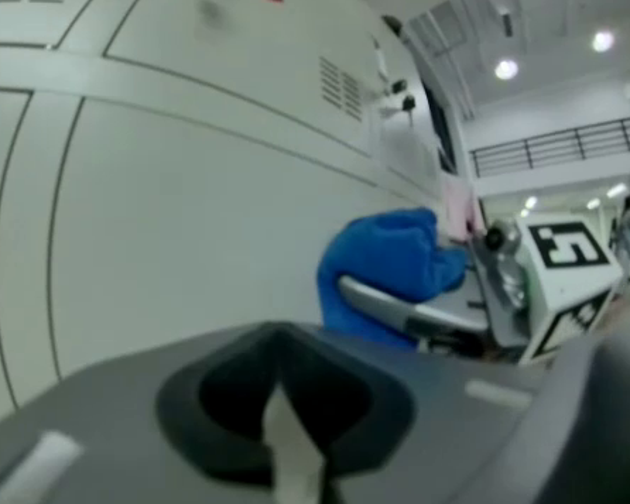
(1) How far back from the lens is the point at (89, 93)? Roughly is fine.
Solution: ~5 centimetres.
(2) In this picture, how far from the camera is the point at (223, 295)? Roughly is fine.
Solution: ~11 centimetres.
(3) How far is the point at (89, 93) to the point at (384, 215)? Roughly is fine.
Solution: ~18 centimetres.
